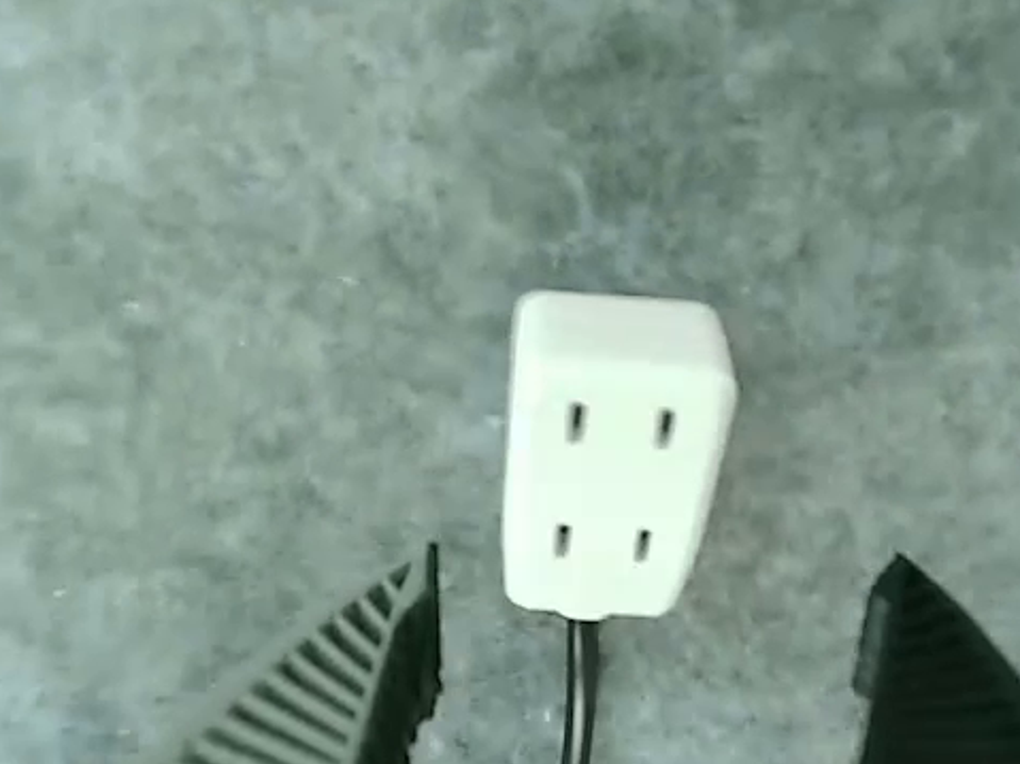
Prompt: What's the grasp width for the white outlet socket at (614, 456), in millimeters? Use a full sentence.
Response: Measured across, the white outlet socket at (614, 456) comes to 30 mm.

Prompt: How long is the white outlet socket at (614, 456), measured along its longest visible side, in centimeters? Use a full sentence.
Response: In real life, the white outlet socket at (614, 456) is about 4.9 cm long.

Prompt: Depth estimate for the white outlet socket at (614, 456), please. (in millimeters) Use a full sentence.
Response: The z-distance from the camera to the white outlet socket at (614, 456) is 134 mm.

